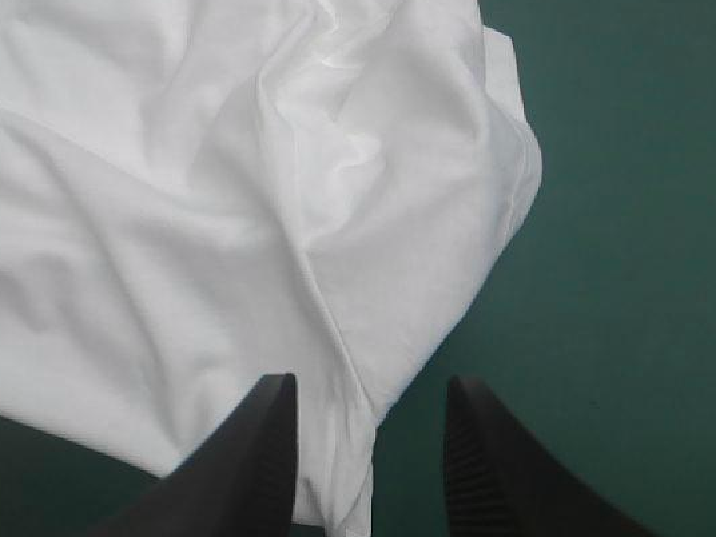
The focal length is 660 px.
The range from the camera to pixel 345,197 is 11 inches.
The vector from pixel 14,299 to the T-shirt seen at 139,160 has a length of 3 inches.
Relative to the camera, the T-shirt seen at 139,160 sits at a depth of 12 inches.
Ranking pixel 38,75 and pixel 259,516 by depth, the farther comes out as pixel 38,75.
